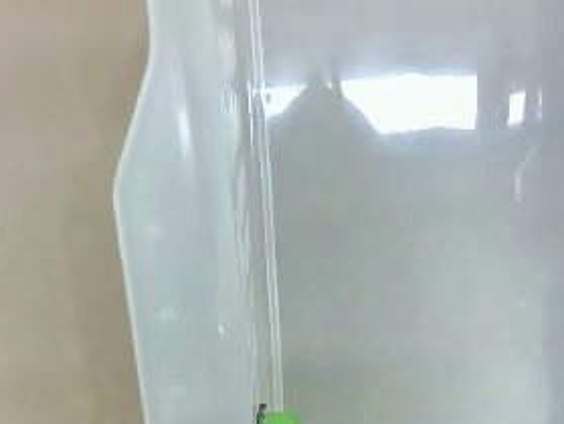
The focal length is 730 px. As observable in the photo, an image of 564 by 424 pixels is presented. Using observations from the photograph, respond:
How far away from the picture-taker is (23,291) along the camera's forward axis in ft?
0.529

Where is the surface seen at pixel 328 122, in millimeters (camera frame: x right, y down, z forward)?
(10, -19, 158)

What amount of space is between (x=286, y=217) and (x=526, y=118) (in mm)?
61

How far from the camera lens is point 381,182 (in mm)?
162

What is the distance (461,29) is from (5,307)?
12.2 centimetres

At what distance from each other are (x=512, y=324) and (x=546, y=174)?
3.8cm

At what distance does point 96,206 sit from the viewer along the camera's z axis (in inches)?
6.29

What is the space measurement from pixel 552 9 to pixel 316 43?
0.188 feet

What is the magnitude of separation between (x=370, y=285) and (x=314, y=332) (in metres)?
0.017

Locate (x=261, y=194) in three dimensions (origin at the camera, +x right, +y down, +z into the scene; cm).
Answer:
(-0.4, -0.4, 16.2)

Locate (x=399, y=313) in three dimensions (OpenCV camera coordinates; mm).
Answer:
(28, 24, 170)

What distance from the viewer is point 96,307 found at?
0.544ft

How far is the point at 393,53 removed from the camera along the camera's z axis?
15.6cm

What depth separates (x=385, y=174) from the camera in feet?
0.530

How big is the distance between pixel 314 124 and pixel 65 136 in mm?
54

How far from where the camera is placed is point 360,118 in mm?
158

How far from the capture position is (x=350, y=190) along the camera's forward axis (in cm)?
16.2

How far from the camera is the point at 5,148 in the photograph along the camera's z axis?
0.153 meters
